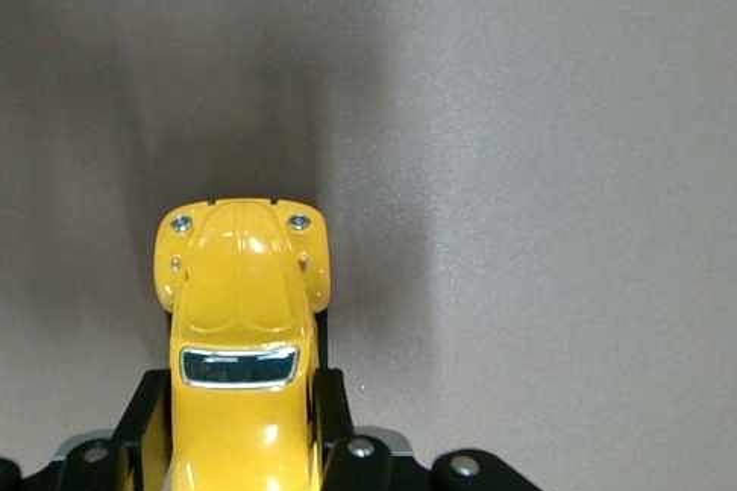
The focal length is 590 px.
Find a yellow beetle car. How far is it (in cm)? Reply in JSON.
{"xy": [241, 365], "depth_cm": 13.3}
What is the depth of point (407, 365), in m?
0.172
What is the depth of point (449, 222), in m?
0.165
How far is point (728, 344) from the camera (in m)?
0.169
